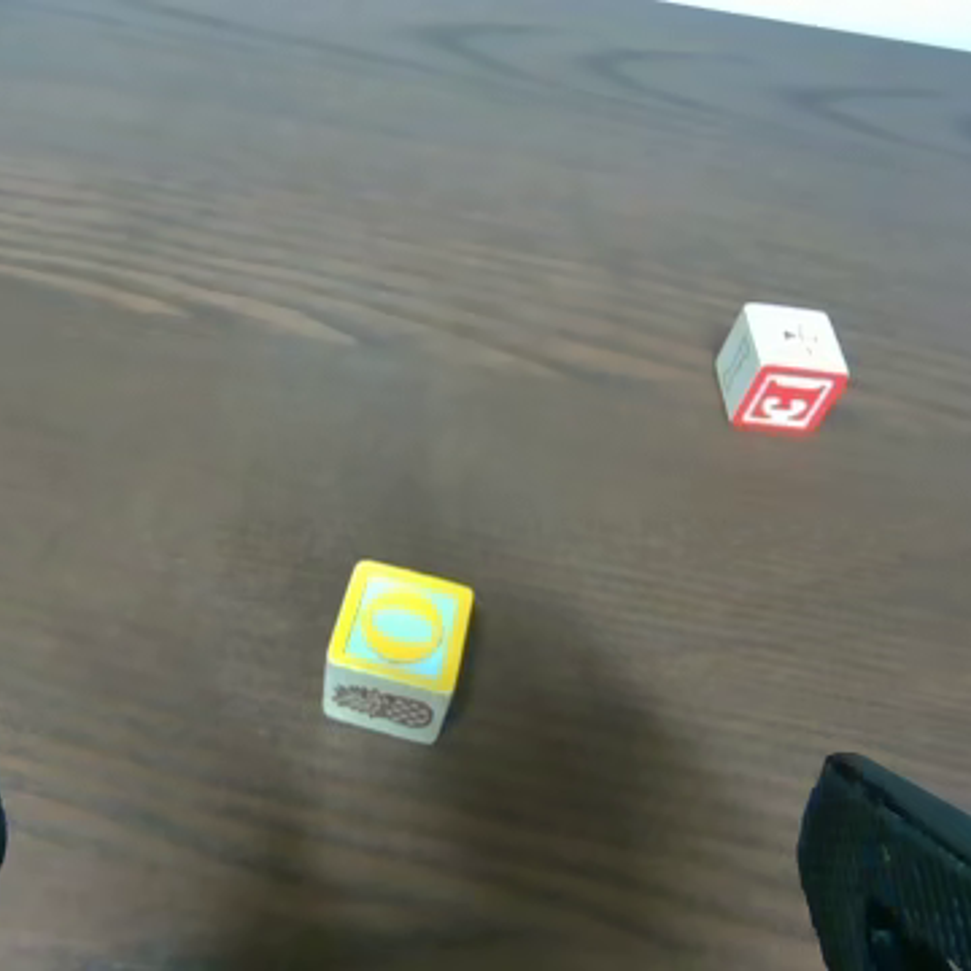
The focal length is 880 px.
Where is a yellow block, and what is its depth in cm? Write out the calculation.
Pixel: (397, 637)
Edges: (342, 609), (461, 641)
Apparent span = √((461 - 342)² + (641 - 609)²) = 123 px
Actual span ≈ 2.9 cm
Distance from the camera = focal length × actual span / apparent span = 880 × 2.9 / 123 = 20.7 cm
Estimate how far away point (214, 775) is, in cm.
21.1
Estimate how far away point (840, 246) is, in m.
0.380
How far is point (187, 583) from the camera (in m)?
0.243
